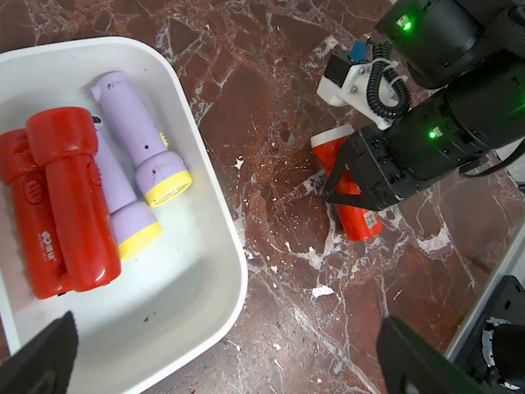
### Is it false that the white storage box at (167, 338) sits right of the photo's centre?
[a] no
[b] yes
b

### If this photo were printed as a transparency, would the red flashlight at (358, 220) appear on the right or left when viewed face-up?
[a] right
[b] left
a

